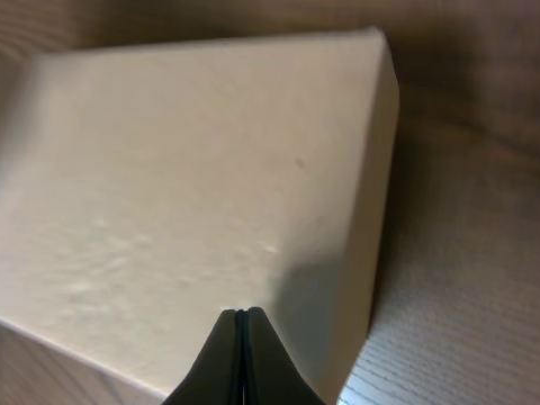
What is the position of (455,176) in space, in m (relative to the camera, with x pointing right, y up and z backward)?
(0.102, 0.015, -0.208)

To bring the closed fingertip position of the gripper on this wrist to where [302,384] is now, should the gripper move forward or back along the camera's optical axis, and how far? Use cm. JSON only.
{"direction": "back", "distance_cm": 3.5}

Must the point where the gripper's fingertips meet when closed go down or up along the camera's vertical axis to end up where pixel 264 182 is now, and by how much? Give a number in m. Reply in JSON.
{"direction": "up", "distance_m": 0.042}

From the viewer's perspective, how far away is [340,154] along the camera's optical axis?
0.447ft

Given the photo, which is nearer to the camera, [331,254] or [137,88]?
[331,254]

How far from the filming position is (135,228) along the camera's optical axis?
15.3cm

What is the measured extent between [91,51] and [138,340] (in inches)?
11.39

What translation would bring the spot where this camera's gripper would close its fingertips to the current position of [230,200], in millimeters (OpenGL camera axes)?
(-9, 35, -48)

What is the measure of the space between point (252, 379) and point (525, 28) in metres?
0.23

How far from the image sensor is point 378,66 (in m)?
0.14

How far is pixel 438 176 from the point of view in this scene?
211 mm

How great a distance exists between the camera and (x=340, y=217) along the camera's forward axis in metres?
0.13

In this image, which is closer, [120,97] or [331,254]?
[331,254]

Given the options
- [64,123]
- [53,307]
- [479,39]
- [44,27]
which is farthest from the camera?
[44,27]

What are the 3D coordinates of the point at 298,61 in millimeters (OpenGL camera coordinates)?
(11, 57, -149)

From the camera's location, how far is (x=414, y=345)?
0.21m

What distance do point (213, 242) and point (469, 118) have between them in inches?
6.31

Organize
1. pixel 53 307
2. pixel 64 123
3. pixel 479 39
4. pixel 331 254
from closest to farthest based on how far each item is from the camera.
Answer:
pixel 331 254 < pixel 53 307 < pixel 64 123 < pixel 479 39

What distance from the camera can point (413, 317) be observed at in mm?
210

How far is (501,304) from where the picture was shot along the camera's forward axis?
0.642 feet

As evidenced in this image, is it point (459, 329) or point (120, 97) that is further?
point (459, 329)

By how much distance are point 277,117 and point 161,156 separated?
54 millimetres

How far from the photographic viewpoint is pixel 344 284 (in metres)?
0.14

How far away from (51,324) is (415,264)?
18.8cm

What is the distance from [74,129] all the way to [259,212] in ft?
0.37

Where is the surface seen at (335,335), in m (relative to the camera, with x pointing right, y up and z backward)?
(0.023, -0.048, -0.133)

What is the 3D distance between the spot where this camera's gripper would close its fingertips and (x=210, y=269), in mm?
47
